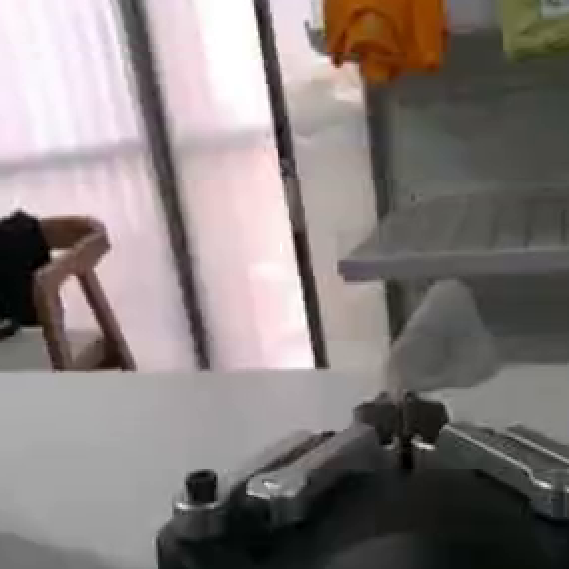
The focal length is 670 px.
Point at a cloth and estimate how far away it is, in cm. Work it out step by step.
Location: (385, 11)
Endpoints: (325, 34), (442, 20)
Apparent span = √((442 − 325)² + (34 − 20)²) = 118 px
Real span ≈ 18.0 cm
Distance from the camera = focal length × real span / apparent span = 670 × 18.0 / 118 = 102.2 cm
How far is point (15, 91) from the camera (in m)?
1.920
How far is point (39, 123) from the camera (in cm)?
192.9
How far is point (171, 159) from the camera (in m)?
1.837
